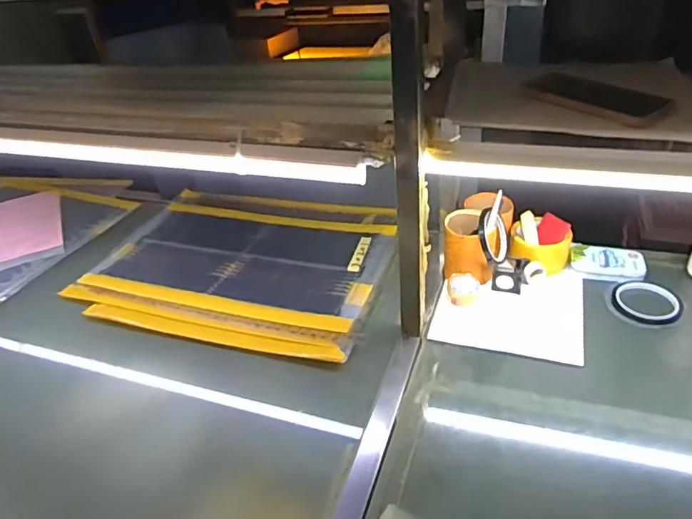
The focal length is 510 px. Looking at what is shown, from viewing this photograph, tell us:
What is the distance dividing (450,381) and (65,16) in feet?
7.089

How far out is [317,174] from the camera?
634mm

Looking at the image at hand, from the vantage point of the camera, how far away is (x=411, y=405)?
0.670 meters

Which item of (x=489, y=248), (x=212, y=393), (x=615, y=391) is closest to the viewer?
(x=615, y=391)

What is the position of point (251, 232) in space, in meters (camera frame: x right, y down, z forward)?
(-0.196, -0.055, 1.051)

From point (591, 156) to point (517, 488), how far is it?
0.384 m

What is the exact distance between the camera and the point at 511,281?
2.689 feet

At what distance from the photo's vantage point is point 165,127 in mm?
710

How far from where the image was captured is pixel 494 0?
1562 millimetres

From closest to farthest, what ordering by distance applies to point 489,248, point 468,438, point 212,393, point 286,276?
1. point 468,438
2. point 489,248
3. point 286,276
4. point 212,393

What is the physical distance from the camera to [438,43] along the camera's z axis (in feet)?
2.563

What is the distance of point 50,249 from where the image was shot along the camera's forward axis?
3.550 feet

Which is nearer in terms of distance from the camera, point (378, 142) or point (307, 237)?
point (378, 142)

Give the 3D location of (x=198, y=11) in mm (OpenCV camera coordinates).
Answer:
(-417, -704, 1436)

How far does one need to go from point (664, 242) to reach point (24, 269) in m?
1.580

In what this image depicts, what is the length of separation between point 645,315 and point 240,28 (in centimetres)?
186.1

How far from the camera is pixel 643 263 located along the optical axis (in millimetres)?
829

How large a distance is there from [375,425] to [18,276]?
79.3 cm

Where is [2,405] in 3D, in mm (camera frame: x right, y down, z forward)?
(-561, 238, 829)

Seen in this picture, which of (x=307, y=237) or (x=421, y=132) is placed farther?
(x=307, y=237)

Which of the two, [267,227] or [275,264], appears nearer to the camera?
[275,264]

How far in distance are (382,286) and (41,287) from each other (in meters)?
0.699

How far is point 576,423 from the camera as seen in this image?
24.82 inches
